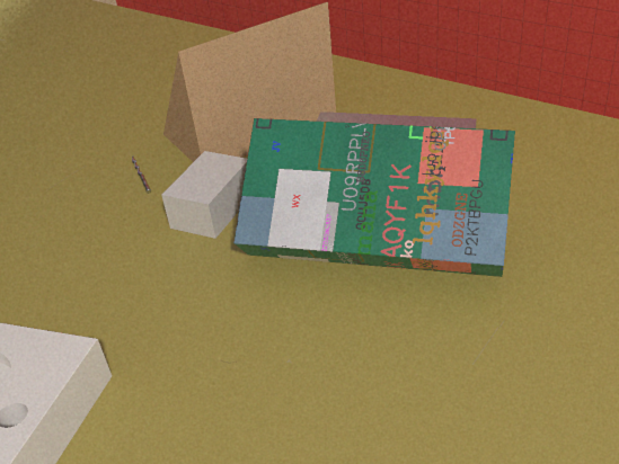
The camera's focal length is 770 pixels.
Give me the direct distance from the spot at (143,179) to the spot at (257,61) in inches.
5
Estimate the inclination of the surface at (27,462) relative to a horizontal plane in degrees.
90
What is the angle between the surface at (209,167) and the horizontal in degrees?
0
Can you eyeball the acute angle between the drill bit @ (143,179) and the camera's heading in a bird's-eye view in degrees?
19
